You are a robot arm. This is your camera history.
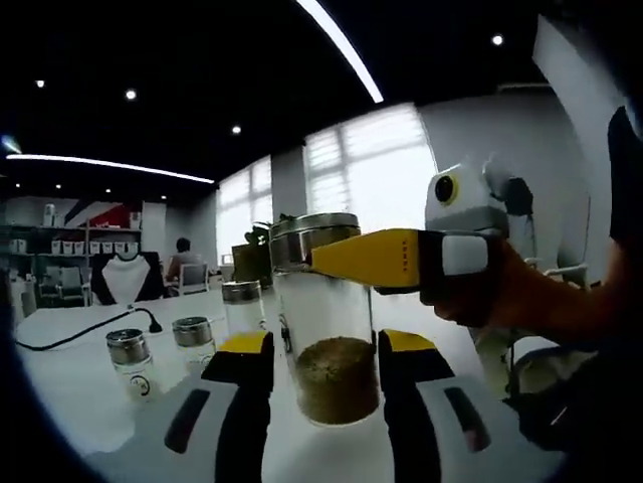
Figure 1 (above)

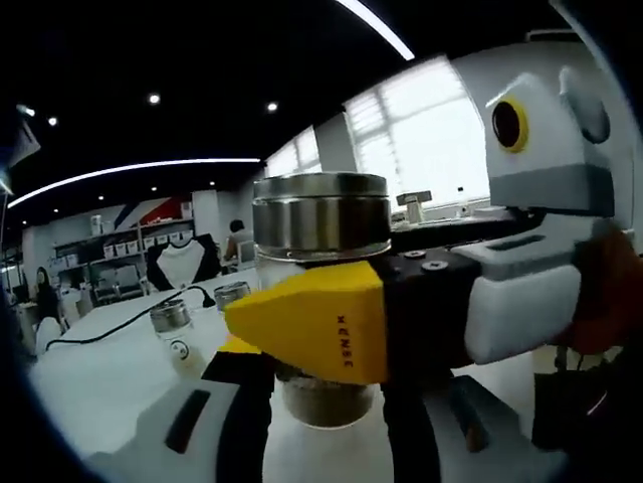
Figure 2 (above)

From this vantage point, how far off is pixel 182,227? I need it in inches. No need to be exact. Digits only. 159
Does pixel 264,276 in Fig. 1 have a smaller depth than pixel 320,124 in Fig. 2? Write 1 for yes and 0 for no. 1
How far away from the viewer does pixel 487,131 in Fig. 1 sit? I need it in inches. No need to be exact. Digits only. 65
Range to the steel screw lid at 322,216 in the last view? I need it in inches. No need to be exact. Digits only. 3
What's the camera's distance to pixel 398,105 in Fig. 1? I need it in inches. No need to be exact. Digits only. 89
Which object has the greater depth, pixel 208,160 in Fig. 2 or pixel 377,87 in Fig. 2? pixel 208,160 in Fig. 2
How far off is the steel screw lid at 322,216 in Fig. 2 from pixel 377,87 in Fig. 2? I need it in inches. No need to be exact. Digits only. 121
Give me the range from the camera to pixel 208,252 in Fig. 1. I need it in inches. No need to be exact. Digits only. 159
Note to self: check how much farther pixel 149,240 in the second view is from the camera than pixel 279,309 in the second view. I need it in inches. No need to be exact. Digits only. 131
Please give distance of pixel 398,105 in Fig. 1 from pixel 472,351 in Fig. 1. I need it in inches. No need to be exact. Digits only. 115
